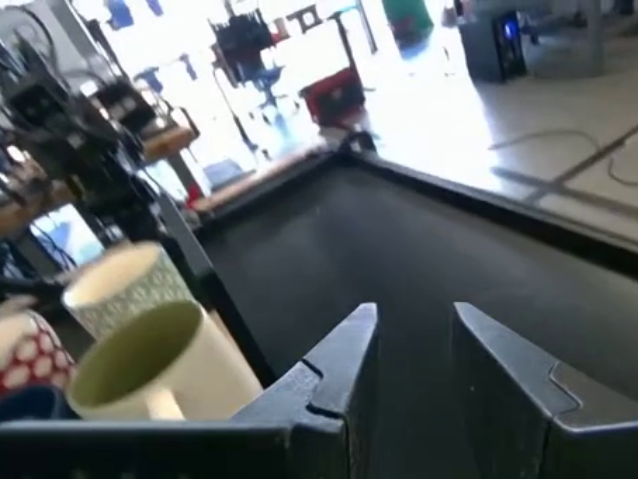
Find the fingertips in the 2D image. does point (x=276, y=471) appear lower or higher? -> lower
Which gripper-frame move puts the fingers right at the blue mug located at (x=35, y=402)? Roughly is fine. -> 10 inches left, 6 inches down, 6 inches forward
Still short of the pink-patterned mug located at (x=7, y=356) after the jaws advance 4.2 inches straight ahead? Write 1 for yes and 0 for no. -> 1
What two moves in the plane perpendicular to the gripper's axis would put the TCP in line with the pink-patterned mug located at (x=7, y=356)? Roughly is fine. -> 10 inches left, 5 inches down
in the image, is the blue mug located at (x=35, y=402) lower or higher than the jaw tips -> lower
